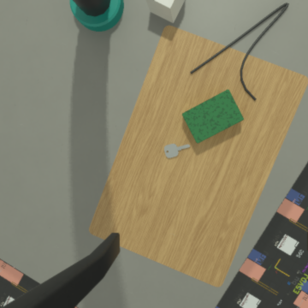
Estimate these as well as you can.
the key at [174, 150] side-to-side offset from the gripper axis:
left by 4 cm
gripper approach offset of the key at [174, 150]:
29 cm
distance from fingertips to the sponge at [212, 116]:
28 cm
